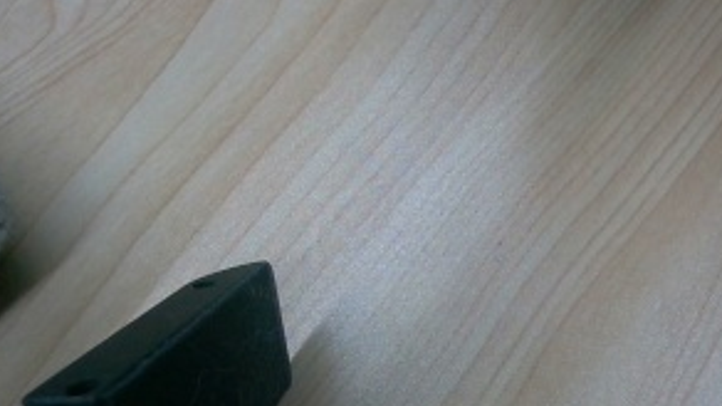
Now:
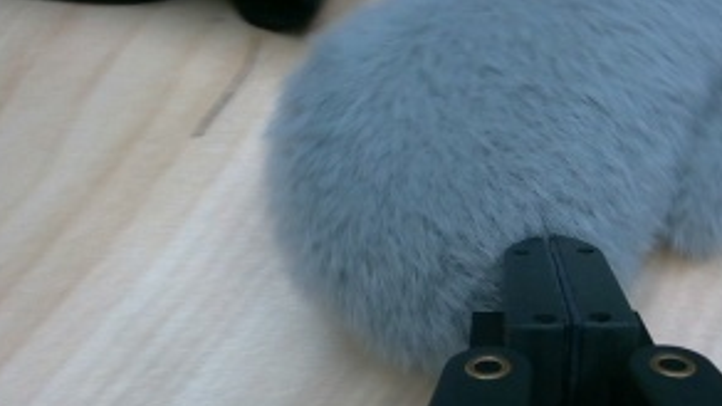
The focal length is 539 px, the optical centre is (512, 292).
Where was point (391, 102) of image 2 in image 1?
out of view
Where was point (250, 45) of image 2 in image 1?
out of view
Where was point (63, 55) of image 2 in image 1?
out of view
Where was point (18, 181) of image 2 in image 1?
[249, 29]
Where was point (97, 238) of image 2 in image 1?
[318, 73]
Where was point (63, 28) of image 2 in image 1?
out of view
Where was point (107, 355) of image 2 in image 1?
[334, 168]
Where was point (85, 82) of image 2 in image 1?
out of view
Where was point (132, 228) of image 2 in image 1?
[347, 65]
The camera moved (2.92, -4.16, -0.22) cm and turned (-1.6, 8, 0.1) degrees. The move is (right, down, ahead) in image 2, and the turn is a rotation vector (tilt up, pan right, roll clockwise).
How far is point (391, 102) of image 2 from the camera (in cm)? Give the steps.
Same point in image 1: out of view, so can't triangulate
Estimated depth ≈ 11.2 cm
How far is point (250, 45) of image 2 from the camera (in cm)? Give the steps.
Same point in image 1: out of view, so can't triangulate
Estimated depth ≈ 14.0 cm
